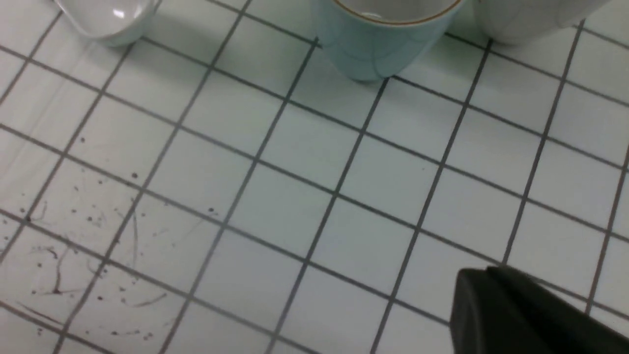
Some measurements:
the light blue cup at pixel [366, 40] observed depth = 20.3 cm
